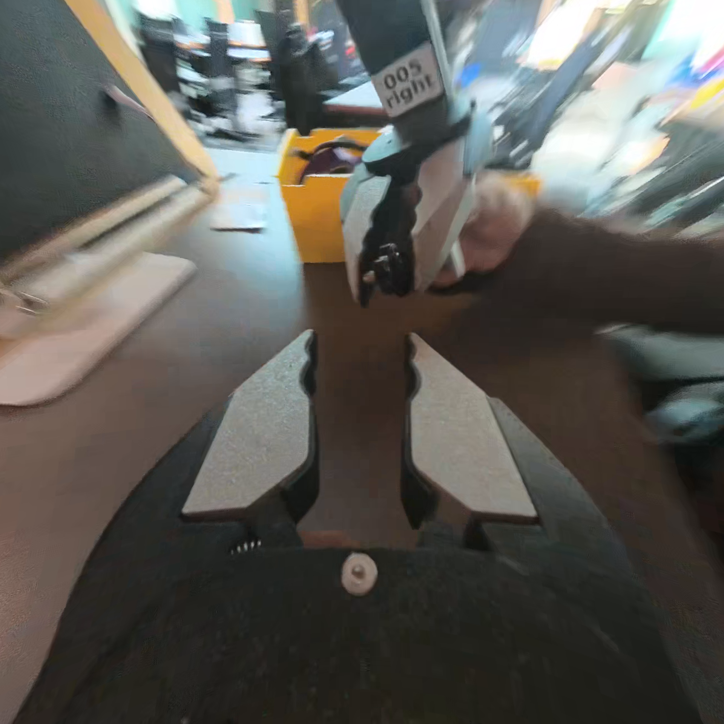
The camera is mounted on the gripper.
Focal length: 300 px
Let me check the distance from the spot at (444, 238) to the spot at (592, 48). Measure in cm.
228.7

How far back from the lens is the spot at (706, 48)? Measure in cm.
253.0

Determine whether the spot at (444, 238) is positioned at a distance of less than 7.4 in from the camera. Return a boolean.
true

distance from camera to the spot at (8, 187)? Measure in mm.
188

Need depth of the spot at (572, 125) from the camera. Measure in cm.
387.7

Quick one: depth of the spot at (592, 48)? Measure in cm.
149.2

